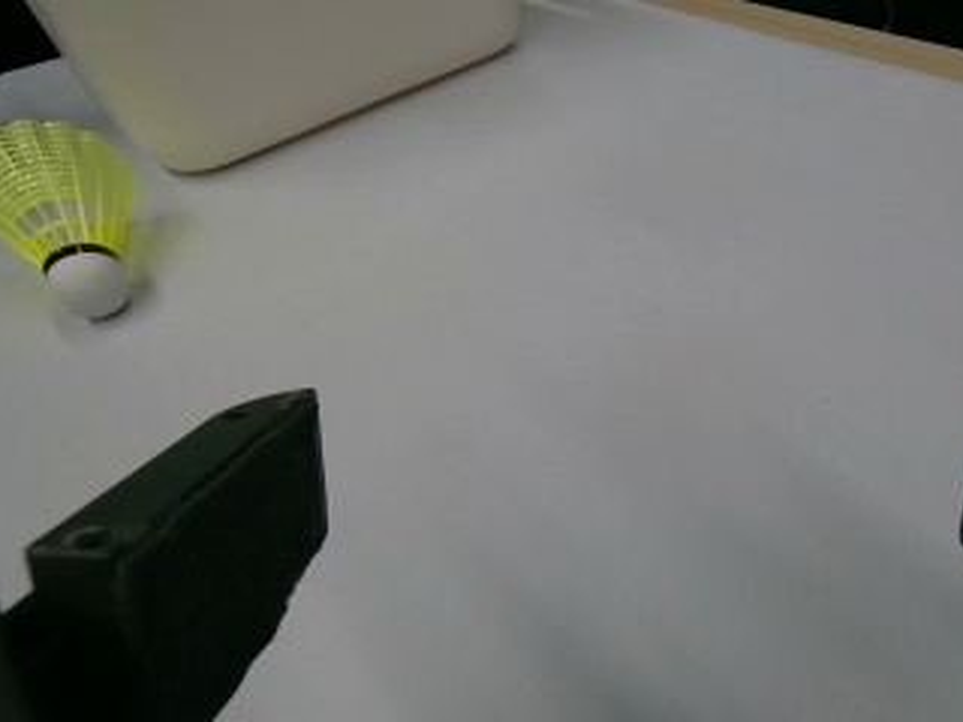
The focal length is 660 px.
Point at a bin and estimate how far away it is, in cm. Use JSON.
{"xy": [278, 58], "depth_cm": 33.4}
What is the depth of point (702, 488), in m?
0.183
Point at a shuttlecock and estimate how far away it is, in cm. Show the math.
Pixel: (55, 206)
Edge pixels: (18, 253), (113, 148)
Size in the image = sqrt((113 - 18)^2 + (253 - 148)^2) = 142 px
True size ≈ 6.1 cm
Distance from the camera = focal length * true size / size in the image = 660 * 6.1 / 142 = 28.4 cm
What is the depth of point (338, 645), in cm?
16.3
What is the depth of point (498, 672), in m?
0.154
